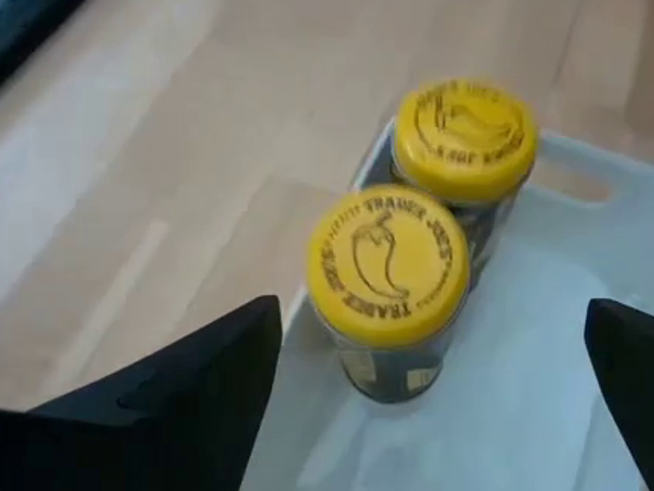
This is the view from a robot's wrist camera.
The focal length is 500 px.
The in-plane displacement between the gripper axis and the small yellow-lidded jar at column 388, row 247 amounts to 0.006 metres left and 0.002 metres up.
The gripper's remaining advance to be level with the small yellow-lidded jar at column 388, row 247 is 0.039 metres.
